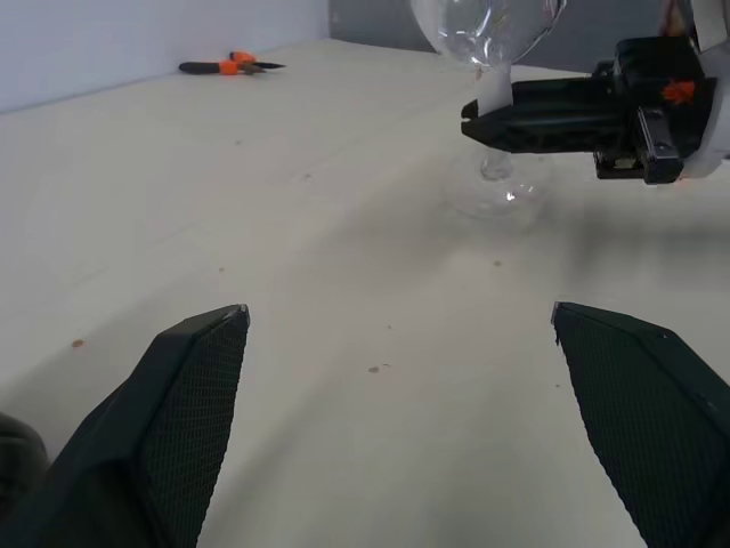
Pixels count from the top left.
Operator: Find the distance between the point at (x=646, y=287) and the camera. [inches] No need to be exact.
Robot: 10
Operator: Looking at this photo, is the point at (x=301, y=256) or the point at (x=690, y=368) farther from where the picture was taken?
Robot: point at (x=301, y=256)
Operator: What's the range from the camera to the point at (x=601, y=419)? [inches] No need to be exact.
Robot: 3
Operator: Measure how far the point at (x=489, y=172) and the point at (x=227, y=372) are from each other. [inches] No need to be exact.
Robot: 12
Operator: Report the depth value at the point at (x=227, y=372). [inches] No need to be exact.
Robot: 4
